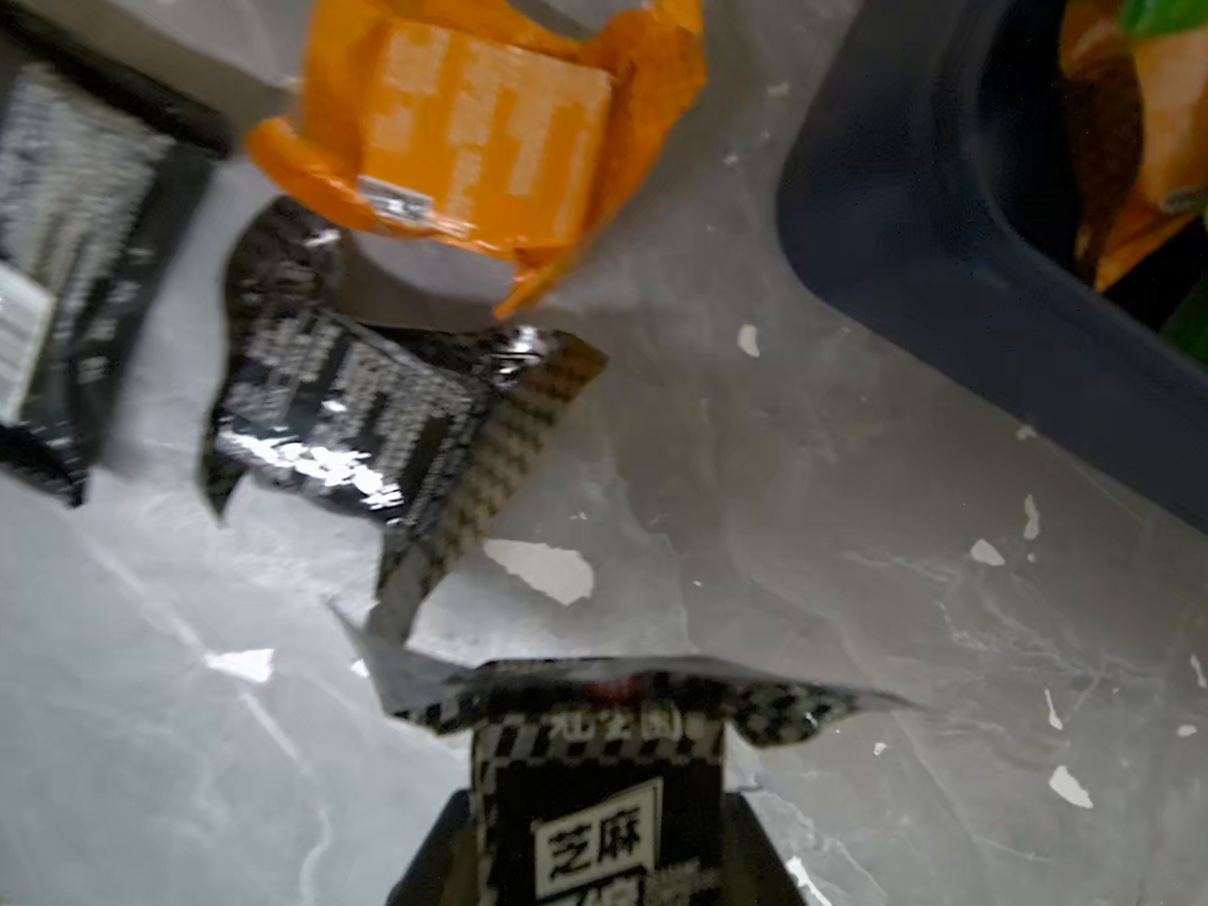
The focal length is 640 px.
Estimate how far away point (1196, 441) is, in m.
0.110
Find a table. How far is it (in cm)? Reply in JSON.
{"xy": [940, 827], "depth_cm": 17.6}
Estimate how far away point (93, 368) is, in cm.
12.3
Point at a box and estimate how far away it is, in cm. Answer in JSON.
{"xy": [940, 213], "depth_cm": 9.1}
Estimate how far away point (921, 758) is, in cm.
17.2
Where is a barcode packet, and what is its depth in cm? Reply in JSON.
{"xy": [24, 233], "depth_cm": 11.5}
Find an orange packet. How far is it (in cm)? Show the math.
Position in the image: (474, 128)
Opposite edges: (310, 26), (650, 168)
Size in the image = √((650 − 310)² + (168 − 26)²) = 368 px
Real size ≈ 6.6 cm
Distance from the camera = focal length × real size ÷ size in the image = 640 × 6.6 ÷ 368 = 11.5 cm
